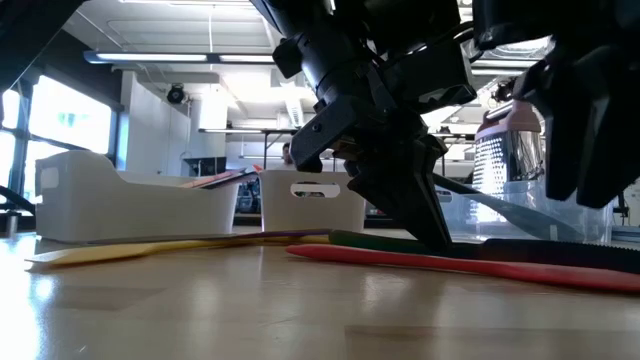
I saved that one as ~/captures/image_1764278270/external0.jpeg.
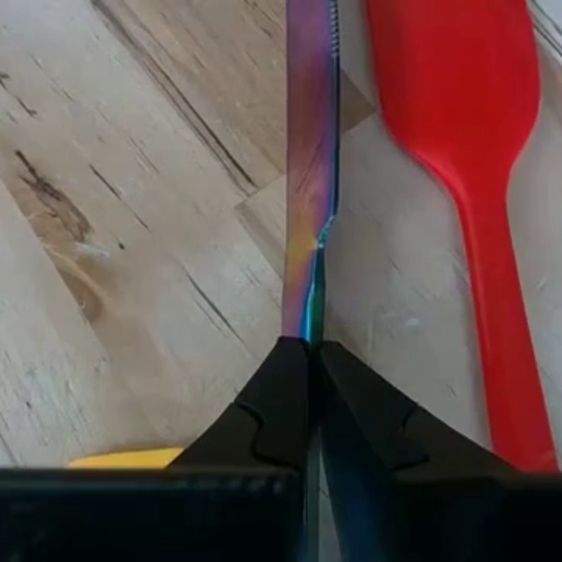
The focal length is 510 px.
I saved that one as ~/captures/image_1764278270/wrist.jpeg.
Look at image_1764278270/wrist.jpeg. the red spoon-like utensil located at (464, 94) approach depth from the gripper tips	0.9 inches
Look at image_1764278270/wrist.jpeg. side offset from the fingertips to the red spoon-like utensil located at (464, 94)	1.4 inches right
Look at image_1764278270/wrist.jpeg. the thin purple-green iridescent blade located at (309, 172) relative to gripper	0.0 inches right, 1.6 inches up, 0.6 inches forward
